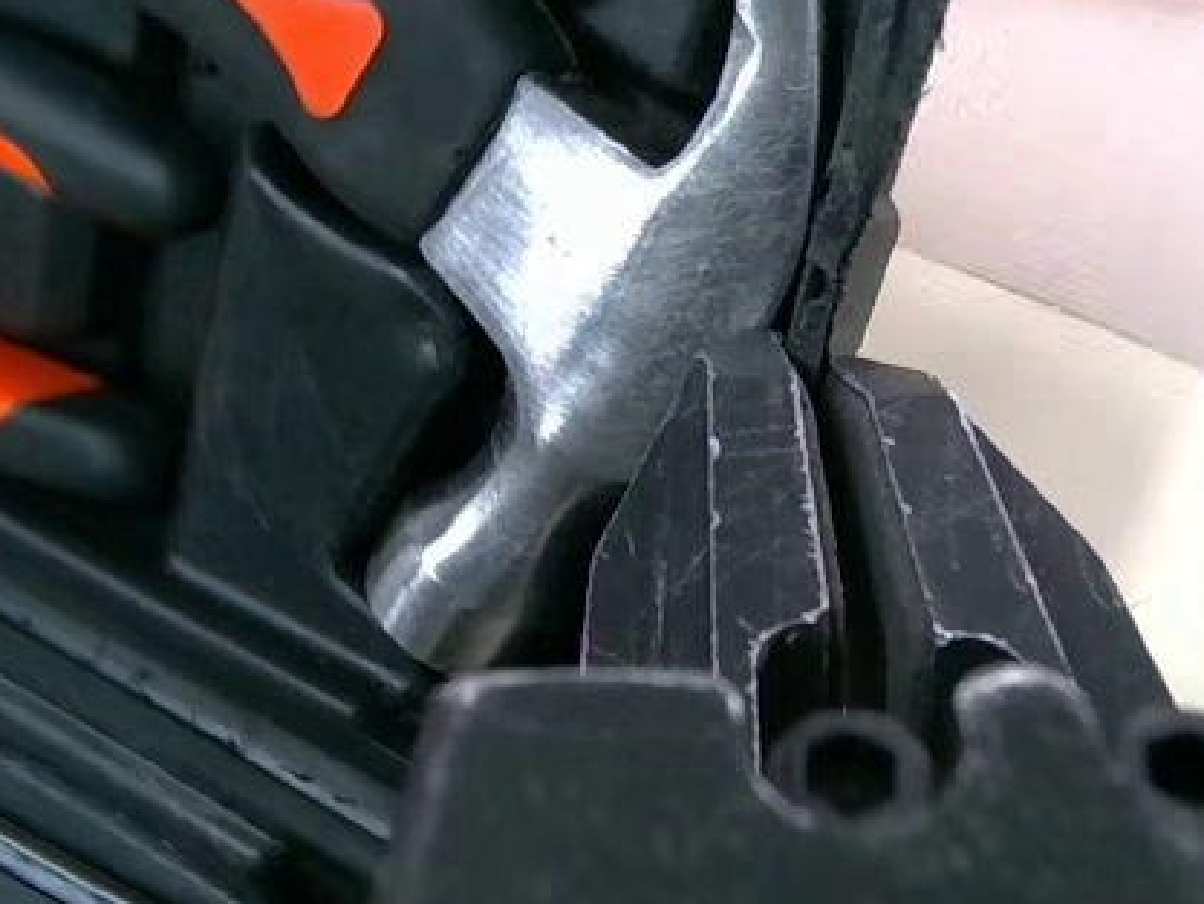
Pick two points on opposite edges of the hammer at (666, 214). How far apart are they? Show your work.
Physical span ≈ 3.0 cm
Edge pixels: (502, 121), (786, 282)
Span in pixels = sqrt((786 - 502)^2 + (282 - 121)^2) = 326 px
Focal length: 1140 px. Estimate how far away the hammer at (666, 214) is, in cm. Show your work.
Distance = focal length * physical span / span in pixels = 1140 * 3.0 / 326 = 10.5 cm
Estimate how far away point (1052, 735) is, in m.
0.051
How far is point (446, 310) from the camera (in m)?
0.114
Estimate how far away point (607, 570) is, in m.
0.073
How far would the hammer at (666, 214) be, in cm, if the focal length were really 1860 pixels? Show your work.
Distance = focal length * physical span / span in pixels = 1860 * 3.0 / 326 = 17.1 cm
